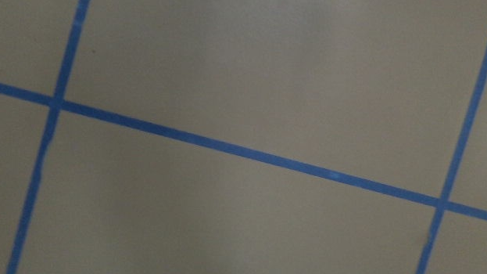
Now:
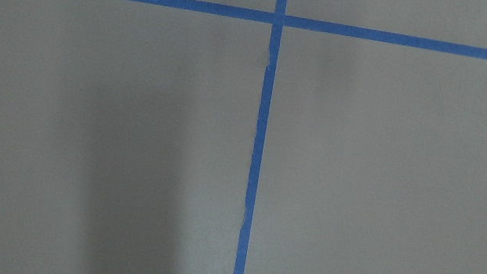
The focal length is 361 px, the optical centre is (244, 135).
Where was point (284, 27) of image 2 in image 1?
[446, 210]
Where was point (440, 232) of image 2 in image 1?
out of view
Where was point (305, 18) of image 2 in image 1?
[464, 204]
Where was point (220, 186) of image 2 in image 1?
out of view
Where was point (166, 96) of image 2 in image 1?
[333, 264]
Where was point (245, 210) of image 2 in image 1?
out of view
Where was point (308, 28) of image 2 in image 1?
[466, 214]
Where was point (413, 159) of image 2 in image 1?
out of view
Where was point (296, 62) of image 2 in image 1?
[451, 242]
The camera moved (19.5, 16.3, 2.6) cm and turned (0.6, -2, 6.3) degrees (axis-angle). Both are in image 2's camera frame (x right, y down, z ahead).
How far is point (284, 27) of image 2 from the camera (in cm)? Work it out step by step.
Match in image 1: (446, 210)
Lens distortion: small
With the camera's turn undone = (446, 210) rotated by (-0.6, 2, -6.3) degrees = (471, 192)
Parallax in x = 471 - 284 = 187 px
Pixels from centre = 471 - 244 = 227 px
Depth = (focal length * move right - pixels from centre * move ahead) / parallax = (361 * 19.5 - 227 * 2.6) / 187 = (7039.5 - 590.2) / 187 = 6449.3 / 187 = 34.5 cm
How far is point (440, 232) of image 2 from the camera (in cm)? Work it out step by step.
Match in image 1: out of view, so can't triangulate
Depth ~ 36.3 cm
